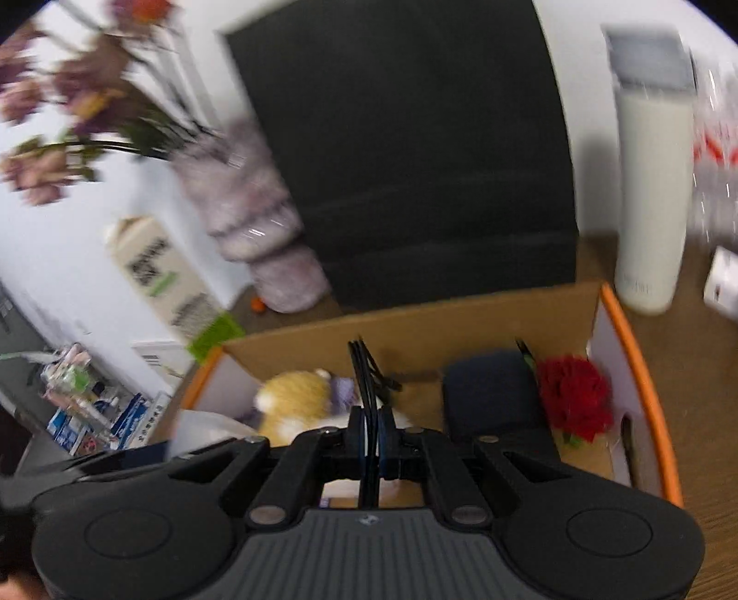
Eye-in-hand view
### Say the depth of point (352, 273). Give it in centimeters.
35.1 centimeters.

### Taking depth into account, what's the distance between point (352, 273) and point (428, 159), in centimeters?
14.5 centimeters.

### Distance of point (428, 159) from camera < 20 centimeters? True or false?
False.

